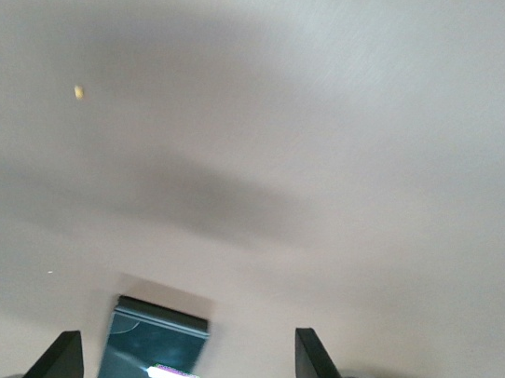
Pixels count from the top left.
Operator: Which way in the onboard image, up or down, gets the tool pointing at the black phone at (153, 350)?
Robot: down
Operator: hmm, the black phone at (153, 350)... left of my hand or right?
Robot: left
